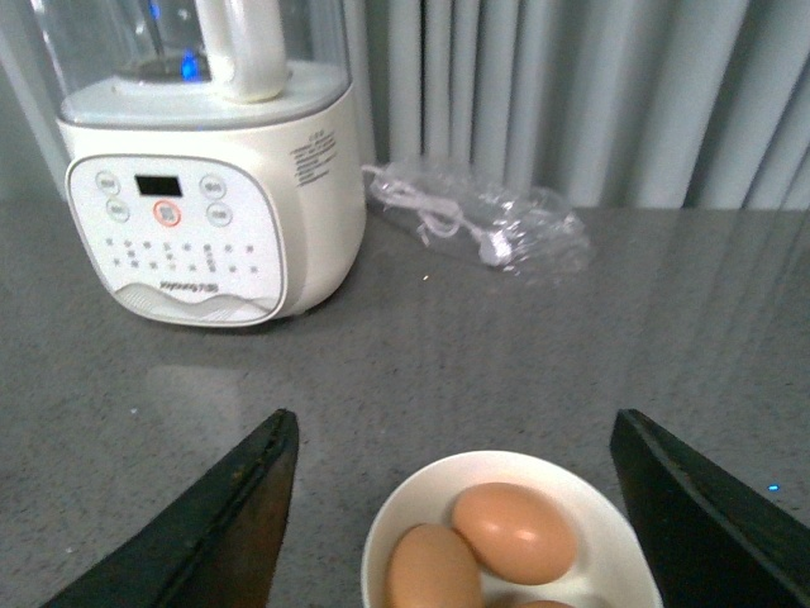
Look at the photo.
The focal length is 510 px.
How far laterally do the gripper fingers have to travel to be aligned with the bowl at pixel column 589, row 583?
Right: 7.7 centimeters
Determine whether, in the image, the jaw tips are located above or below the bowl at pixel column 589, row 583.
Above
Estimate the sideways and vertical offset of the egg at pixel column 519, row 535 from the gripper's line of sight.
Right: 4.3 centimeters, down: 13.0 centimeters
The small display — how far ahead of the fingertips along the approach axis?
24.7 centimeters
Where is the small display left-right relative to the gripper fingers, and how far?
Left: 17.6 centimeters
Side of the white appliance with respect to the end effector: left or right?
Left
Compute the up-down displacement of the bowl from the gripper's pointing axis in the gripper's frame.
Down: 15.7 centimeters
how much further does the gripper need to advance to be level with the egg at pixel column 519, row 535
6.9 centimeters
